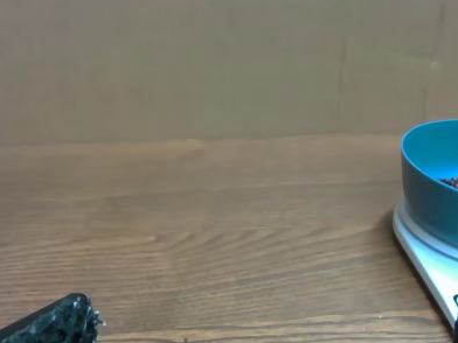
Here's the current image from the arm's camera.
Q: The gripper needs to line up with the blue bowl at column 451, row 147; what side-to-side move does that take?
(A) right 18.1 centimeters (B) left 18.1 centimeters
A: A
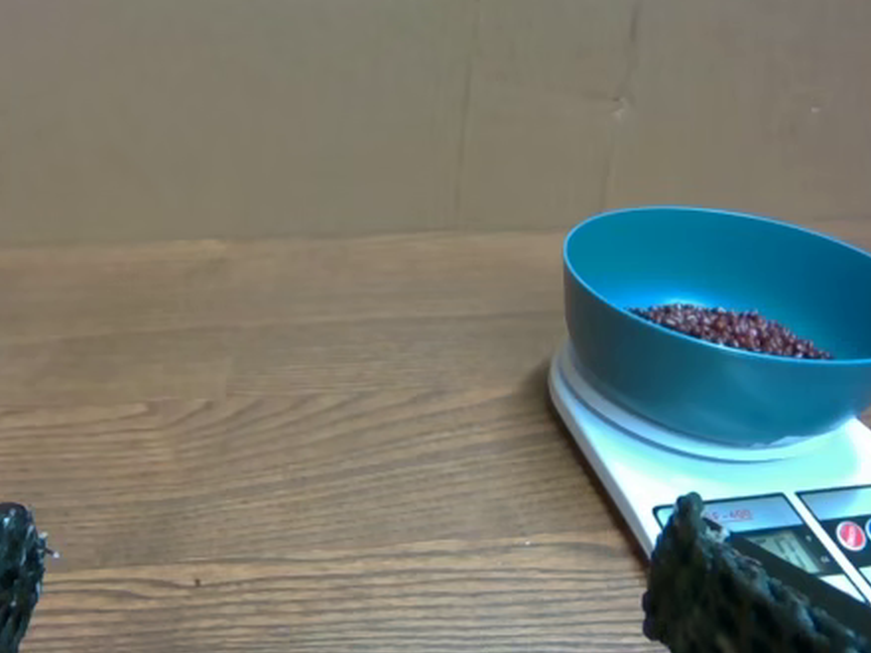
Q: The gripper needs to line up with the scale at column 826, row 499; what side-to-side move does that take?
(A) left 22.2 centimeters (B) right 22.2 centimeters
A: B
